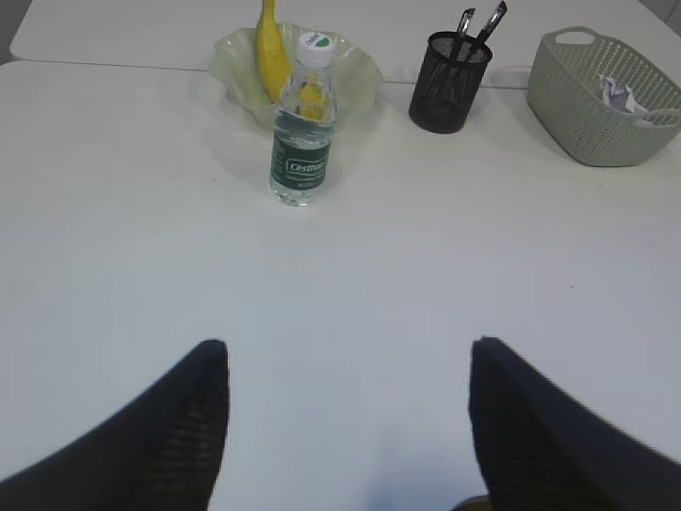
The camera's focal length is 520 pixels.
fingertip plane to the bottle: 39.0 cm
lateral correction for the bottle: left
